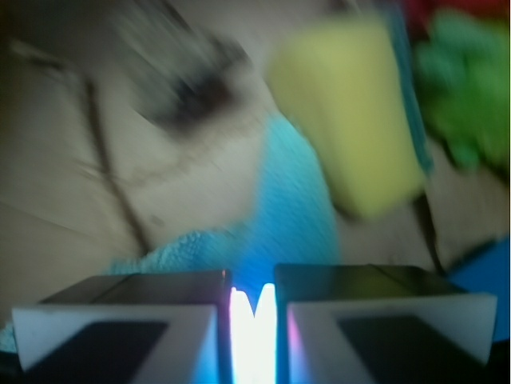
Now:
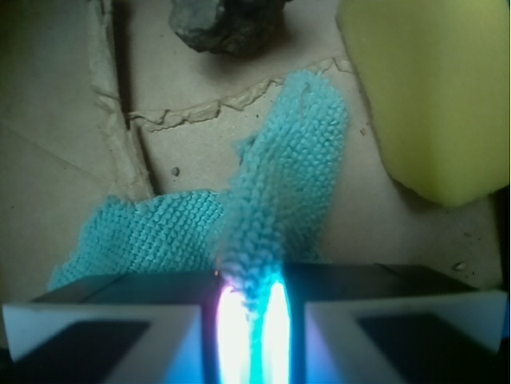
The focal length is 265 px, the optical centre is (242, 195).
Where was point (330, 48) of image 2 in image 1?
[263, 103]
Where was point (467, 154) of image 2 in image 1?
[370, 176]
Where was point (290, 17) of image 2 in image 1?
[229, 82]
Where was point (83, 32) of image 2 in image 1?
[58, 112]
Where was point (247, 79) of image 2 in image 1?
[202, 136]
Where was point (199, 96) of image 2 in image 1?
[165, 155]
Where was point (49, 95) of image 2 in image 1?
[34, 169]
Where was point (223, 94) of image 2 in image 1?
[185, 150]
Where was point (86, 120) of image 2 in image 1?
[71, 187]
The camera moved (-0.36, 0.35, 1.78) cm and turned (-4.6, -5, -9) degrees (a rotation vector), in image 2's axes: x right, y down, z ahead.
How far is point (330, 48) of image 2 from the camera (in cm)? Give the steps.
In image 1: (263, 103)
Lens distortion: small
Corrected for the turn = (263, 103) rotated by (4.6, 5, 9) degrees = (304, 84)
Shift in y = 84 - 48 = 36 px
Pixels from centre = 84 - 195 = -111 px
Depth = (focal length × move down - pixels from centre × move ahead) / shift = (265 × 0.35 - (-111) × 1.78) / 36 = (92.75 - (-197.58)) / 36 = 290.33 / 36 = 8.1 cm
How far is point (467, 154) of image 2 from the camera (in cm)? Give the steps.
In image 1: (370, 176)
Lens distortion: too large to triangulate
Depth by eye ≈ 5.0 cm
